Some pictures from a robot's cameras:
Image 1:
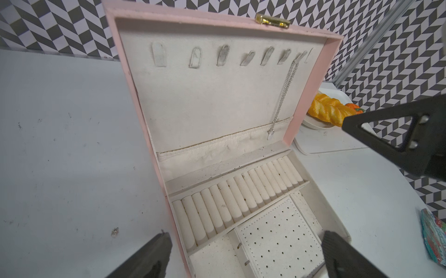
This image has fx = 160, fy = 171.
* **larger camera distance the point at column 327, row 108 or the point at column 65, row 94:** The point at column 327, row 108.
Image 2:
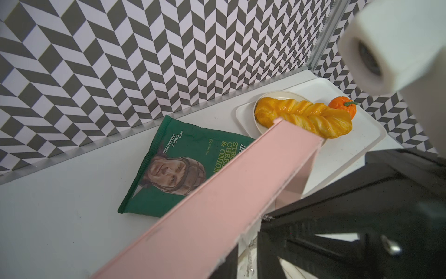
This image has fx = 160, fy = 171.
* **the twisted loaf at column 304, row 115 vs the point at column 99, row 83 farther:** The twisted loaf at column 304, row 115.
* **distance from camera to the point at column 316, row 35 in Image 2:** 0.503 metres.
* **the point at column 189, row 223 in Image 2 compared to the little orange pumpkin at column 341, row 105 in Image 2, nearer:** The point at column 189, row 223 in Image 2.
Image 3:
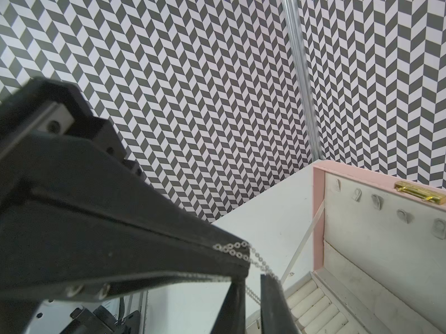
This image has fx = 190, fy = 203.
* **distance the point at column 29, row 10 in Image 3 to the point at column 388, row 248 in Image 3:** 0.713 metres.
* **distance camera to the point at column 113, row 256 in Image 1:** 0.211 metres.
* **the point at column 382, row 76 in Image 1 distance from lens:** 0.599 metres.
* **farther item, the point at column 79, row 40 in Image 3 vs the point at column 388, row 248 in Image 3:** The point at column 79, row 40 in Image 3.
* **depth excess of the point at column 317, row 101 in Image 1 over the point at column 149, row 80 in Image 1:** 0.350 metres.
